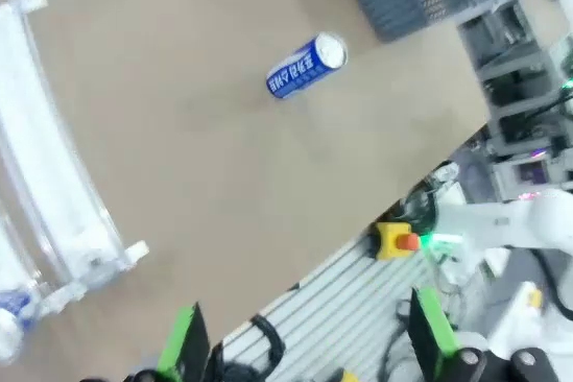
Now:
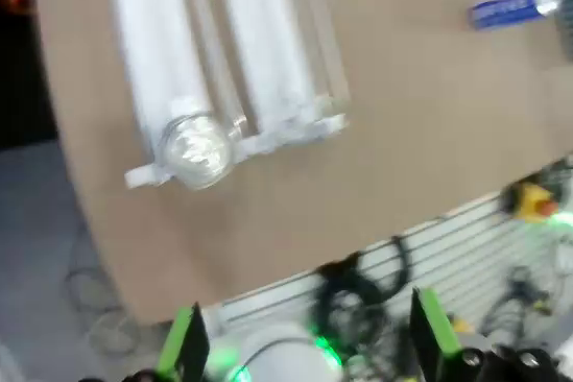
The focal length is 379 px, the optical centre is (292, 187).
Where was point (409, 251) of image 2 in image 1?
[274, 327]
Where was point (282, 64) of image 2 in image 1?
[72, 212]
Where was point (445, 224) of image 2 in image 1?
[304, 291]
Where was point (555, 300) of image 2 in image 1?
[458, 313]
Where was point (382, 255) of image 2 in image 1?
[246, 340]
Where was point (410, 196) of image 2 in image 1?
[235, 293]
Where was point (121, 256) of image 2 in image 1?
out of view
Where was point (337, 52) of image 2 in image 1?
[122, 183]
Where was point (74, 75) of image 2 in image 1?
out of view
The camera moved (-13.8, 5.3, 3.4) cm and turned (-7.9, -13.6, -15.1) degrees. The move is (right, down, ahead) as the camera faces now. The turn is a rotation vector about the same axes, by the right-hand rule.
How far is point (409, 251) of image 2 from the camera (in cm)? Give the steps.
Match in image 1: (274, 327)
Lens distortion: too large to triangulate
Depth by eye ≈ 65.9 cm
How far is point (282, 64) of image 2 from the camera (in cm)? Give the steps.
Match in image 1: (72, 212)
Lens distortion: too large to triangulate
Depth by eye ≈ 40.0 cm
